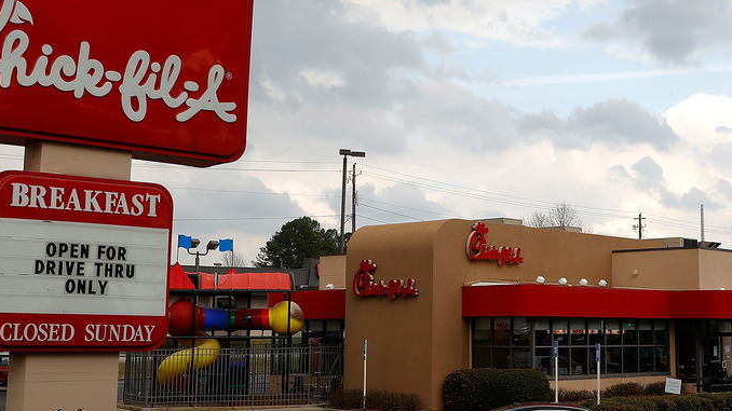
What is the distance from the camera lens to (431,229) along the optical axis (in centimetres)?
3345

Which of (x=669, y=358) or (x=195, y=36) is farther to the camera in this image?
(x=669, y=358)

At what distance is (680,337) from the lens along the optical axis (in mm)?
37939

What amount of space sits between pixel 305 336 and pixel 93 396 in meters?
27.7

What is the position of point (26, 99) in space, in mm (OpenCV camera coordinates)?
(-4552, -1420, 12990)

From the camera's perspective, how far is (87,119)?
13468 mm

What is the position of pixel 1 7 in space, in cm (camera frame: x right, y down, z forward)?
(-481, -263, 1280)

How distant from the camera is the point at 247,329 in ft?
118

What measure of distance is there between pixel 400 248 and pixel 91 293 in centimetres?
2159

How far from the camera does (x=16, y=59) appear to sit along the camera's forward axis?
42.3ft

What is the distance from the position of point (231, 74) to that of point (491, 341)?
67.5ft

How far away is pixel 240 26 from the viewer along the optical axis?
590 inches

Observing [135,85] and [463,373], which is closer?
[135,85]

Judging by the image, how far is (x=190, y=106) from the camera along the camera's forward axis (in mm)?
14354

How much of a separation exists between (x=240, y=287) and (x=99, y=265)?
38.3 metres

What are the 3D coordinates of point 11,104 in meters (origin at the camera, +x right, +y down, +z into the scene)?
(-4.71, -1.35, 12.86)

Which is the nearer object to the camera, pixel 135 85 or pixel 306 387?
pixel 135 85

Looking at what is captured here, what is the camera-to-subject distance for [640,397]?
27933 mm

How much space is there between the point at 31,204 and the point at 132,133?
5.82ft

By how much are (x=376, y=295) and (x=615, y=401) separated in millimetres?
10831

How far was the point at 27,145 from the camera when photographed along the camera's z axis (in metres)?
13.4
